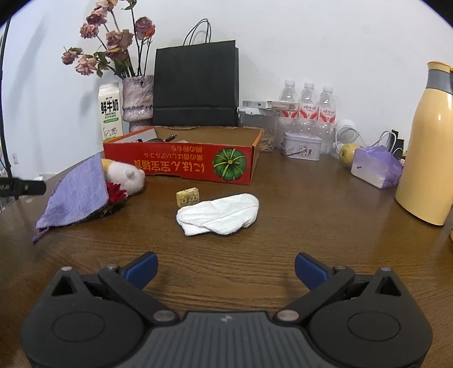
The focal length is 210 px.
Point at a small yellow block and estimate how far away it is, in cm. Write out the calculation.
Pixel: (187, 195)
Edges: (176, 200), (199, 194)
Apparent span = sqrt((199 - 176)**2 + (200 - 194)**2) = 24 px
Real span ~ 3.4 cm
Depth = focal length * real span / apparent span = 210 * 3.4 / 24 = 29.8 cm
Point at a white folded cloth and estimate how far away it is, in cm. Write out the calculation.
Pixel: (219, 214)
Edges: (179, 225), (258, 209)
Apparent span = sqrt((258 - 179)**2 + (225 - 209)**2) = 81 px
Real span ~ 9.8 cm
Depth = focal length * real span / apparent span = 210 * 9.8 / 81 = 25.4 cm
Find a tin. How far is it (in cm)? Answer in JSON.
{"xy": [301, 146], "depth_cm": 52.7}
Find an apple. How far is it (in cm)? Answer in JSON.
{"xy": [348, 153], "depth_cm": 47.0}
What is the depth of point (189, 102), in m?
0.55
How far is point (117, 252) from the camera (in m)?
0.20
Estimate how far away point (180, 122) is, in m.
0.57
